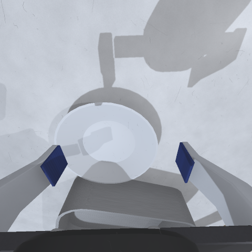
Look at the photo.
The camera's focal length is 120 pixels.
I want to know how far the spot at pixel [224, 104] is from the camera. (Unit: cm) It's 16.8 cm away.
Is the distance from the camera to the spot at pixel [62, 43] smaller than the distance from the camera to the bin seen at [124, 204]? Yes.
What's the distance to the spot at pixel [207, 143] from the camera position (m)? Maybe 0.202 m.
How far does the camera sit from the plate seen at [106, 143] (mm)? It's about 198 mm away.
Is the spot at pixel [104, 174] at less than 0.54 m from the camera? Yes.
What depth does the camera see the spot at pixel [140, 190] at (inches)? I'd estimate 9.1 in.
